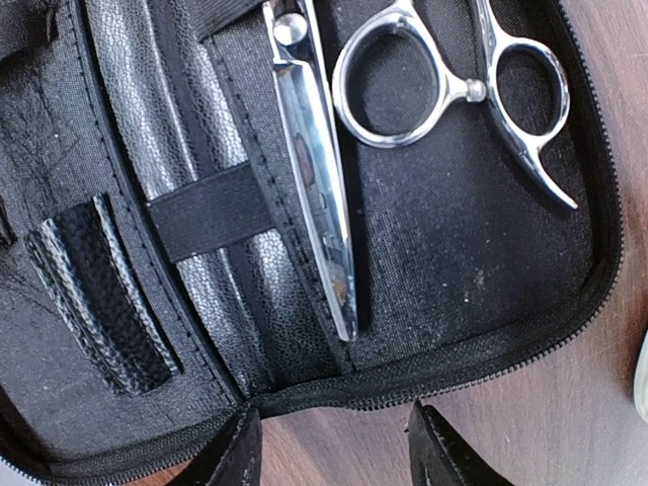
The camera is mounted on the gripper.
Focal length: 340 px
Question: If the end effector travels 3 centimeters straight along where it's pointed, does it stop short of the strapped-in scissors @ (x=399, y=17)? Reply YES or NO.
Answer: NO

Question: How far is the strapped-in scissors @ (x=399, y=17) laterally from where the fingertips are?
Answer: Right: 1.3 centimeters

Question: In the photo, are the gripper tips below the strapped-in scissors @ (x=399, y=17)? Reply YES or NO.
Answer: YES

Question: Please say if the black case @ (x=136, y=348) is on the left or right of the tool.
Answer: Left

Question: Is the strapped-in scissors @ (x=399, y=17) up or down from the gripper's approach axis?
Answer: Up

